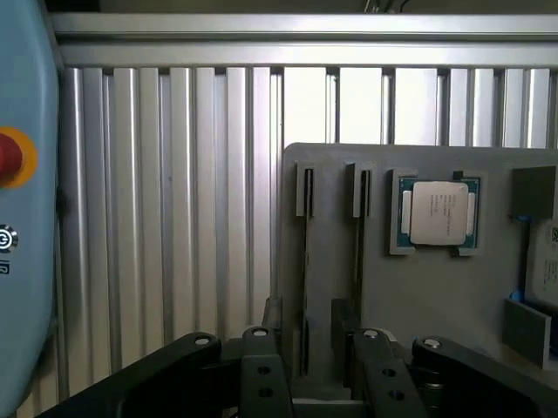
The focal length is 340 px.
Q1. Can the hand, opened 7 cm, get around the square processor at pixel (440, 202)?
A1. Yep

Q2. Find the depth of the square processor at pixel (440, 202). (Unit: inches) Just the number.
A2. 8.9

